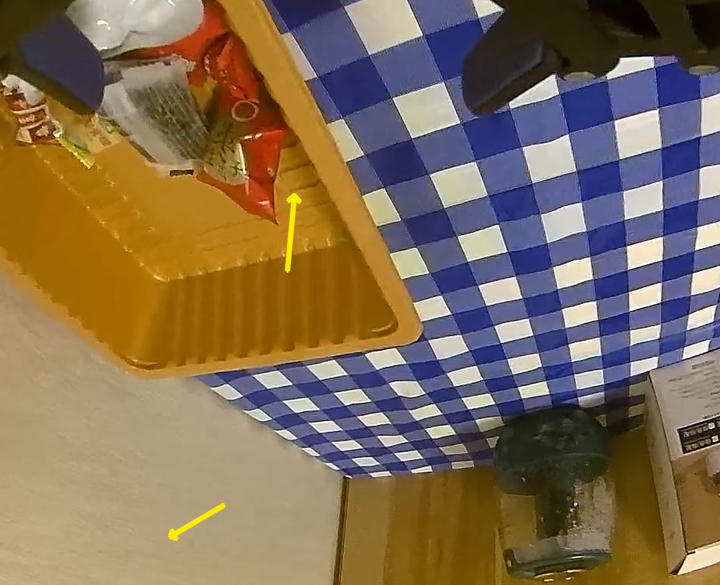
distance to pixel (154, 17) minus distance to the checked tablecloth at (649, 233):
-0.156 m
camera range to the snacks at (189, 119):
0.243 m
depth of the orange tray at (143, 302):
0.378 m
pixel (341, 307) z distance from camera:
0.341 m
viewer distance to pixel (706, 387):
0.454 m
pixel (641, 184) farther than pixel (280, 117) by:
0.066 m
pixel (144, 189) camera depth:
0.322 m
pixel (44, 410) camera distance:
0.356 m
